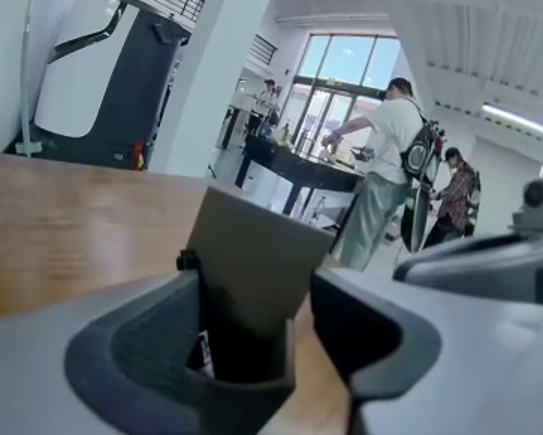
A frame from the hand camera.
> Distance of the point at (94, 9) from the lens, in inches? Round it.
22 inches
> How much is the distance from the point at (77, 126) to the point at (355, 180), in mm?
1685 millimeters
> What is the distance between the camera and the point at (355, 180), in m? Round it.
1.48 meters
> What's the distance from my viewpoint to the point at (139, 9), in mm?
685 millimeters
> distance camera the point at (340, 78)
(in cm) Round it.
518 centimeters
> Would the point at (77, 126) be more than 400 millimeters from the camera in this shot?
yes
